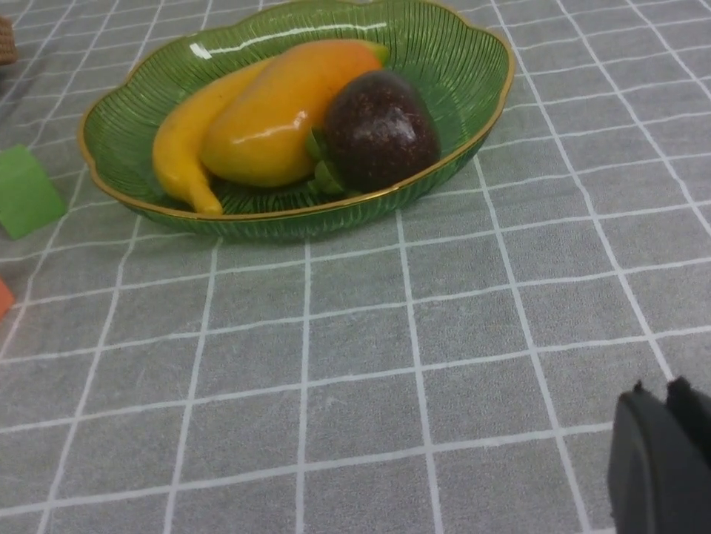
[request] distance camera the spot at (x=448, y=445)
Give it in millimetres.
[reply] roughly 250 mm
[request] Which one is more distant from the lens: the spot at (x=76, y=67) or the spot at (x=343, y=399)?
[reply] the spot at (x=76, y=67)
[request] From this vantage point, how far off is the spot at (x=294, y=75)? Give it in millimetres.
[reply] roughly 378 mm
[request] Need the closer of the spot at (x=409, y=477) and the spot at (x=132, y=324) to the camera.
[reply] the spot at (x=409, y=477)
